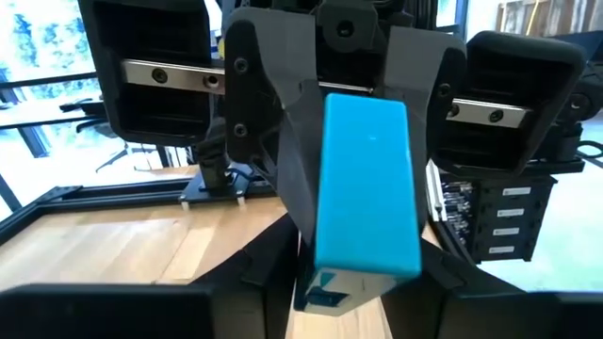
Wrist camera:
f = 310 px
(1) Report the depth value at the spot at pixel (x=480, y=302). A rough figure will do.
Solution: around 5 cm
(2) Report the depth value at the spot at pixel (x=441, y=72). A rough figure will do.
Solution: around 11 cm
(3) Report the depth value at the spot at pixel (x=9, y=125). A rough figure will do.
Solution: around 182 cm
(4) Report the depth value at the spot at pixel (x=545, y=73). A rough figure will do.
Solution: around 13 cm
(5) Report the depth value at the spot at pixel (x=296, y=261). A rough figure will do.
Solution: around 9 cm
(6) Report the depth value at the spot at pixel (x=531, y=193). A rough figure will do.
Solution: around 52 cm
